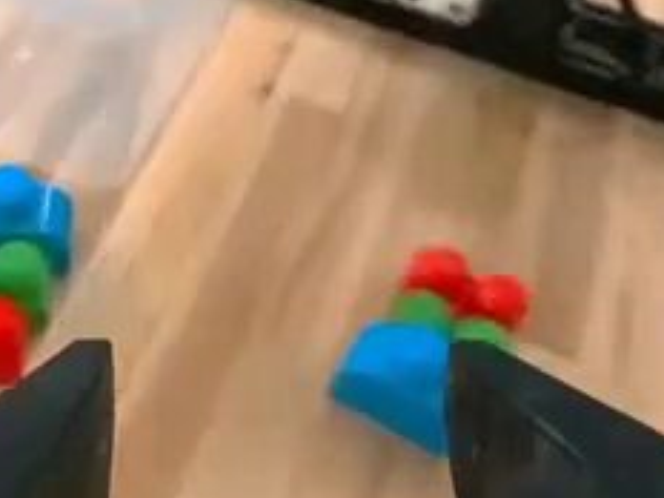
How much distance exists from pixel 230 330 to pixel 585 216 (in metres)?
0.23

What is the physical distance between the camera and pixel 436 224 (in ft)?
1.77

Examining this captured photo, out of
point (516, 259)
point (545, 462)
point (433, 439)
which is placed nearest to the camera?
point (545, 462)

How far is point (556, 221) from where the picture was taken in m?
0.56

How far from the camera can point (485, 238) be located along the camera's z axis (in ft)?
1.77

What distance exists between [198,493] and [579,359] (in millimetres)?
214

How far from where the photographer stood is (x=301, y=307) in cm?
48.7

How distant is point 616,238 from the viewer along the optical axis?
0.56m

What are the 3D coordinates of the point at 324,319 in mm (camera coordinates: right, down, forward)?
(-6, 36, 485)

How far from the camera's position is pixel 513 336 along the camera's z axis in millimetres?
505

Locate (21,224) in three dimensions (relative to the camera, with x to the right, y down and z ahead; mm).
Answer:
(-150, -12, 431)

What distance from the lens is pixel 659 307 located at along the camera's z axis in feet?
1.76

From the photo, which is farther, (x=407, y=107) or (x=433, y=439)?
(x=407, y=107)

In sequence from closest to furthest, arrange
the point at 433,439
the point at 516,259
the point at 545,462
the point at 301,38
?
the point at 545,462 < the point at 433,439 < the point at 516,259 < the point at 301,38

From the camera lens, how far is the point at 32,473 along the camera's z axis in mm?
70

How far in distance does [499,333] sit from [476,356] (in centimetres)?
36.3

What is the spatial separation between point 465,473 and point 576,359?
0.42 m

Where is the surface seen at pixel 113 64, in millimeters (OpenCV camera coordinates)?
(-99, -83, 407)

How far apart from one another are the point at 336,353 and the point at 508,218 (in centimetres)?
14.3

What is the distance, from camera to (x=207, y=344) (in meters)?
0.46

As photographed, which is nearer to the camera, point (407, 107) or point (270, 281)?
point (270, 281)

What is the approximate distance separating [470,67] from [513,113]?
44 mm
